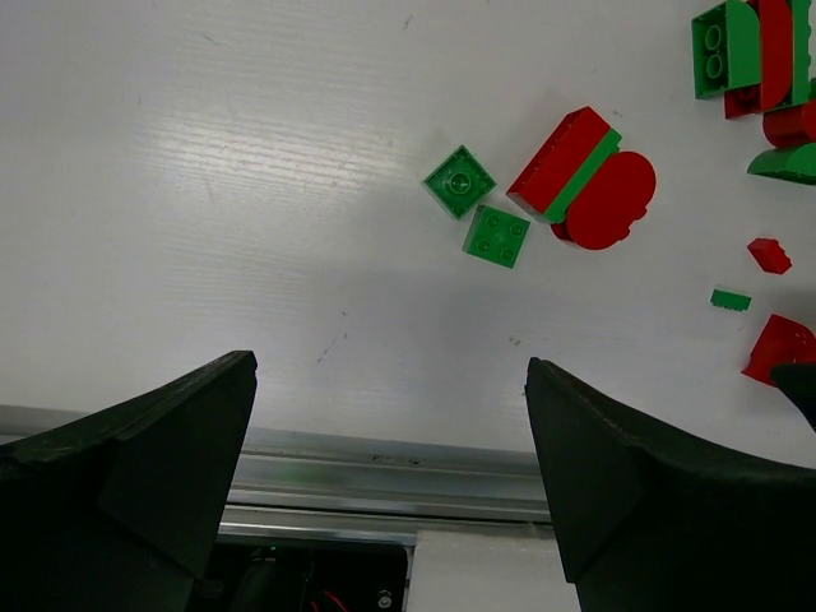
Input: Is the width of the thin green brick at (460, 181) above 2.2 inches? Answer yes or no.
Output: No
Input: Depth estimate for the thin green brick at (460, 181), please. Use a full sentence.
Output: The thin green brick at (460, 181) appears at a camera distance of 12.2 inches.
